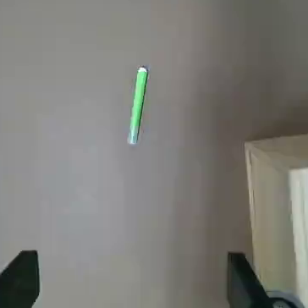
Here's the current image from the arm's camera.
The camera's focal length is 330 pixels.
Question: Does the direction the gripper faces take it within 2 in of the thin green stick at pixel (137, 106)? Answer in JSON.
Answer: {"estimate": false}

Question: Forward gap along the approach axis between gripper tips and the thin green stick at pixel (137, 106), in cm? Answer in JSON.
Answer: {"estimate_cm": 43.1}

